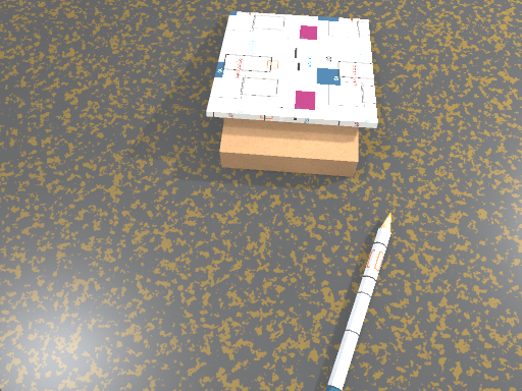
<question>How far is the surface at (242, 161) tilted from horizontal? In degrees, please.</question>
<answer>90 degrees</answer>
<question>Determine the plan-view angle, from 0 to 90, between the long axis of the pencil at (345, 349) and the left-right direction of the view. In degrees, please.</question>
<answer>68 degrees</answer>
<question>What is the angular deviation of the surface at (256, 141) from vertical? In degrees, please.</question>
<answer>90 degrees</answer>
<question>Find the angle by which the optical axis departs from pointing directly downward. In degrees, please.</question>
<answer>27 degrees</answer>
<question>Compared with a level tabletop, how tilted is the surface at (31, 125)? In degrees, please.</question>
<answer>0 degrees</answer>
